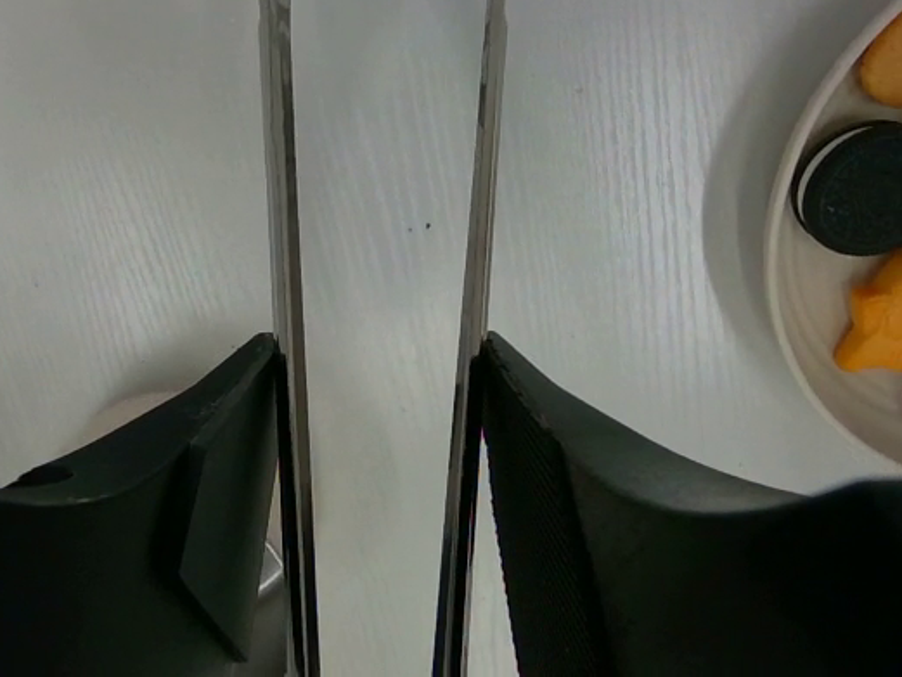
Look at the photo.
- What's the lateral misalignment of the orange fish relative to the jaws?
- right by 18 centimetres
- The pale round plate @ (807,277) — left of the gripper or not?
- no
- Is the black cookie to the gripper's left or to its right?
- right
